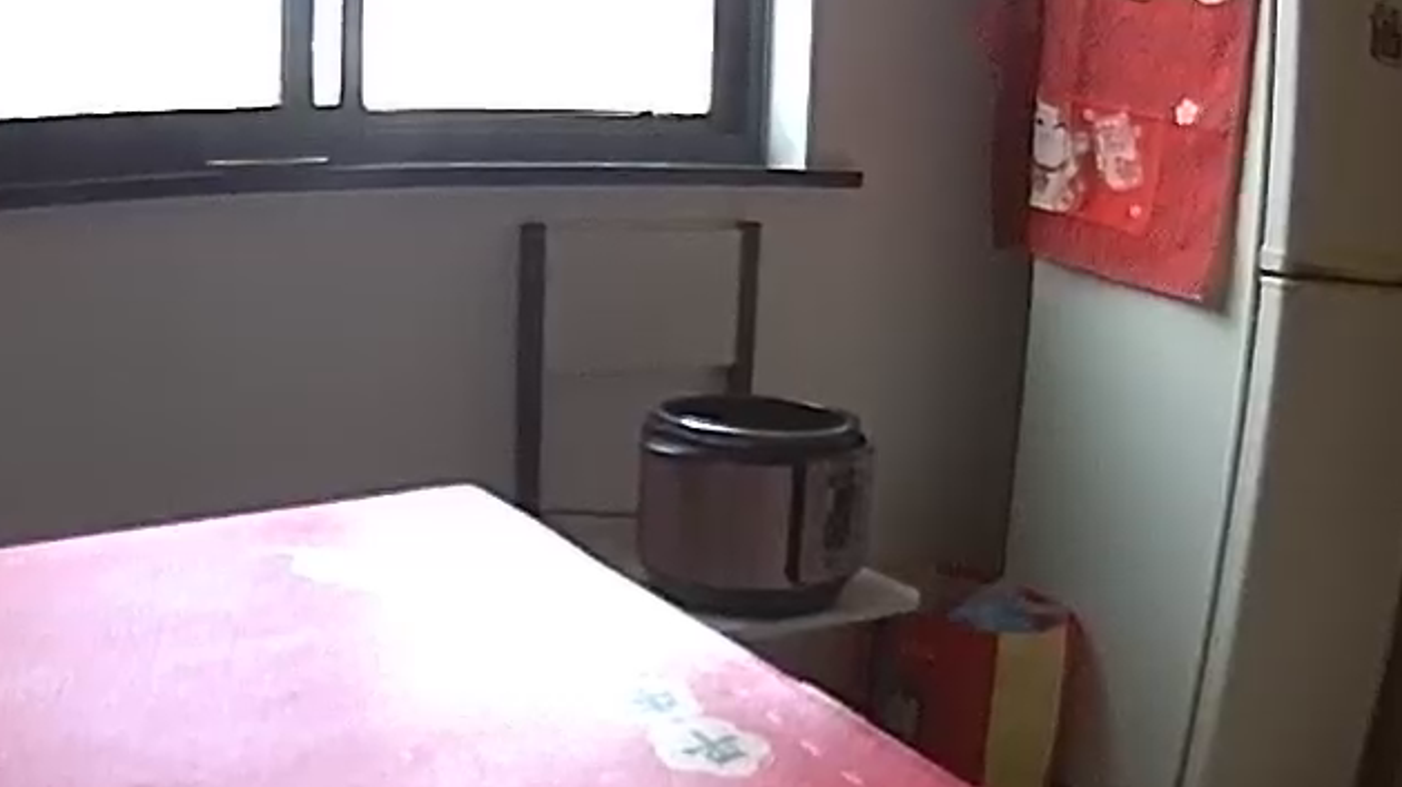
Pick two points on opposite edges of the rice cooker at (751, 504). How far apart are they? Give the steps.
Physical span ≈ 26.4 cm
Edge pixels: (640, 504), (868, 504)
Apparent span = 868 − 640 = 228 px
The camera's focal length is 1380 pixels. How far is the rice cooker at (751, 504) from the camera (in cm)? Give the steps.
Distance = focal length × physical span / apparent span = 1380 × 26.4 / 228 = 159.8 cm
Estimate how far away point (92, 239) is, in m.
1.48
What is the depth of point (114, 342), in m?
1.52
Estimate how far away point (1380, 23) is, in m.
1.51
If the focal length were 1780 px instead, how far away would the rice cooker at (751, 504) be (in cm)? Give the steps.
Distance = focal length × physical span / apparent span = 1780 × 26.4 / 228 = 206.1 cm
